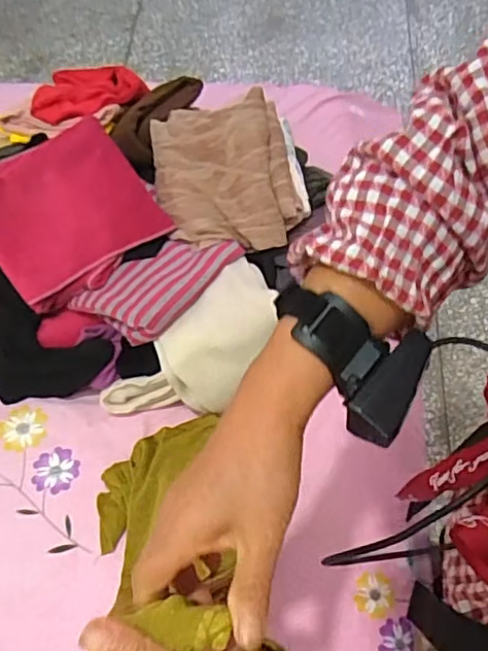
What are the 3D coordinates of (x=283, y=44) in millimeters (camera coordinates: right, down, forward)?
(131, -921, 1981)

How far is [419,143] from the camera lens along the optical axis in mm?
339

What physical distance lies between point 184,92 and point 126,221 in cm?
28.2

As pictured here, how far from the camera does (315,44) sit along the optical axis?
1963 mm

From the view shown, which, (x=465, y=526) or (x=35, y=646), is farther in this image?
(x=35, y=646)

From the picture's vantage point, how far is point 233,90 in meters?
1.169

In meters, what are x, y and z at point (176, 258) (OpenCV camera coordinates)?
(-0.093, -0.093, 0.834)

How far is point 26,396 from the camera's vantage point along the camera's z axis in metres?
0.873

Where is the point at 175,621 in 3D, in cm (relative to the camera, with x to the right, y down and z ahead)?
(-3.6, 15.5, 31.8)

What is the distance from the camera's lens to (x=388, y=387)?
350 mm

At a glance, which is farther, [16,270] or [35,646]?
[16,270]

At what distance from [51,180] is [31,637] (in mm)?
564

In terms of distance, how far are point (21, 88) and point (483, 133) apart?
3.776 ft

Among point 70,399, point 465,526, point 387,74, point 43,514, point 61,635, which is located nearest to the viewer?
point 465,526

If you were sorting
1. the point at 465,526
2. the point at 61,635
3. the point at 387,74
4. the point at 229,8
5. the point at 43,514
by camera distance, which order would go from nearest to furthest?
the point at 465,526 → the point at 61,635 → the point at 43,514 → the point at 387,74 → the point at 229,8

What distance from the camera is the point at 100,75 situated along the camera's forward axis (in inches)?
40.27

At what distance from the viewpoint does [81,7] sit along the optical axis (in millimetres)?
2083

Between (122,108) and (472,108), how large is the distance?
2.466 ft

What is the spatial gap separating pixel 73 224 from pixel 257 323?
29.0 centimetres

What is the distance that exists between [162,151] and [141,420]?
391 mm

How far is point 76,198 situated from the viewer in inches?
32.17

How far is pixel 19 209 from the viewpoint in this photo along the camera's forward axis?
0.808m
